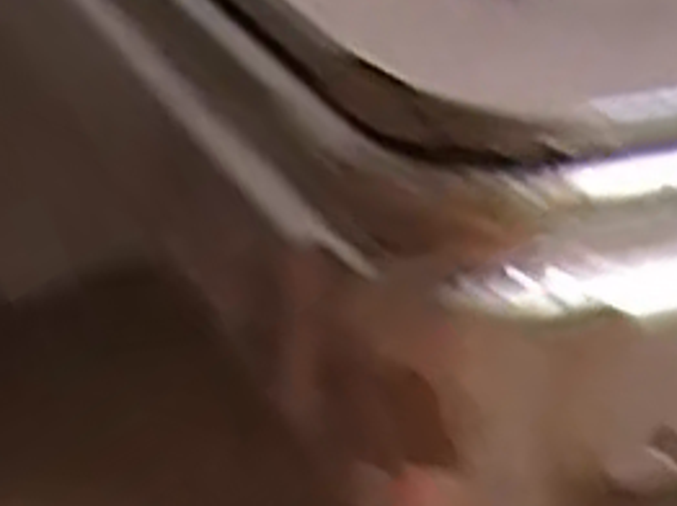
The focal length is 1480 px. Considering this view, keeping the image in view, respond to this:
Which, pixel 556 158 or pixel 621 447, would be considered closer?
pixel 556 158

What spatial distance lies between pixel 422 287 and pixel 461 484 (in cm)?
5.9

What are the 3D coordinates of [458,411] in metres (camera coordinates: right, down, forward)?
(0.032, 0.043, 0.404)

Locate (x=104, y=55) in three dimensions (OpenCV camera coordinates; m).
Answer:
(-0.249, -0.210, 1.559)

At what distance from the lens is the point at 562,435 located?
419 mm

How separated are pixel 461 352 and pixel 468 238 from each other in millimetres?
33

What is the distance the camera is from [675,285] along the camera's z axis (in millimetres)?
442

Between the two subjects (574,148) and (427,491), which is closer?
(574,148)

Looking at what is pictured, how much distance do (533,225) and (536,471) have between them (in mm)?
77

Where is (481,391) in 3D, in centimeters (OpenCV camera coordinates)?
(3.8, 3.7, 40.1)

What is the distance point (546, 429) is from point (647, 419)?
0.036 metres

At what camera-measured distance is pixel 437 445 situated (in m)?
0.413

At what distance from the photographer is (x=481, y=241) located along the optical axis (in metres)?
0.390

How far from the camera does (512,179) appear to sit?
0.378 m

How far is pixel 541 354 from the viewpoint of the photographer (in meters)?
0.398

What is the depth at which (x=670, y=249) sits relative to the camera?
42.4 cm

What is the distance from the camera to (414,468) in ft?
1.389

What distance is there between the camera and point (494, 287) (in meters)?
0.396

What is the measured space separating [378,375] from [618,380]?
0.217 ft

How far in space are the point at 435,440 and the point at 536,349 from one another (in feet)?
0.131
